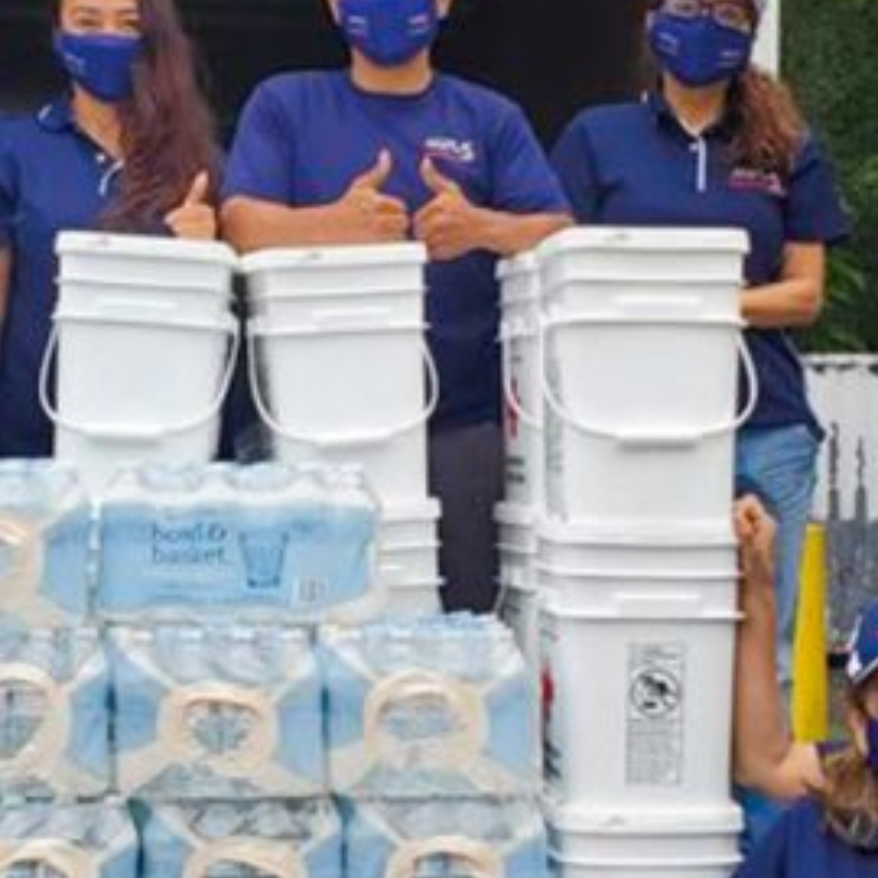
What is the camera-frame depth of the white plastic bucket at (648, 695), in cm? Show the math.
Opposite edges: (636, 594), (636, 804)
Real size across the view ≈ 29.9 cm
Size in pixels = 804 - 594 = 210 px
Focal length ≈ 2550 px
Distance from the camera = focal length × real size / size in pixels = 2550 × 29.9 / 210 = 363.1 cm
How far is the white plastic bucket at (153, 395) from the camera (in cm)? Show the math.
Opposite edges: (46, 383), (230, 383)
Real size across the view ≈ 27.9 cm
Size in pixels = 230 - 46 = 184 px
Distance from the camera = focal length × real size / size in pixels = 2550 × 27.9 / 184 = 386.7 cm
